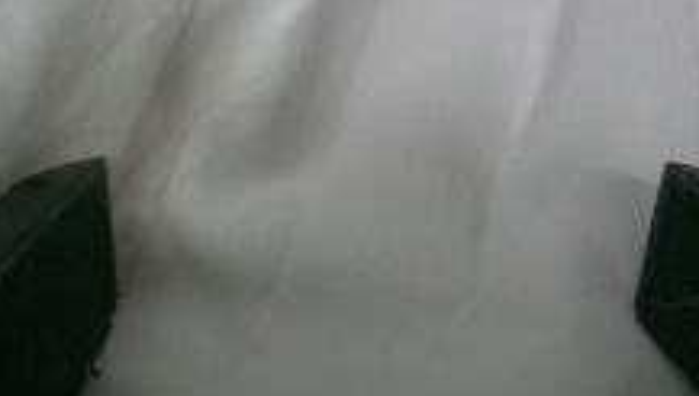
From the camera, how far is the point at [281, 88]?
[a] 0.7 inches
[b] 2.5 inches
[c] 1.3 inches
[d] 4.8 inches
d
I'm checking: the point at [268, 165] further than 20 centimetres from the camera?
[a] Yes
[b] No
b
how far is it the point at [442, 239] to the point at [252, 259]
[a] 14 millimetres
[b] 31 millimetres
b
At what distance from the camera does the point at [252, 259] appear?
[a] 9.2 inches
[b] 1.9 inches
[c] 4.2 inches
c
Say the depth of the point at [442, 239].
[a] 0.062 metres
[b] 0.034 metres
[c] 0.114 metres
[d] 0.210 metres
c
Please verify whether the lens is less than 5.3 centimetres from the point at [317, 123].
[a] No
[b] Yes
a
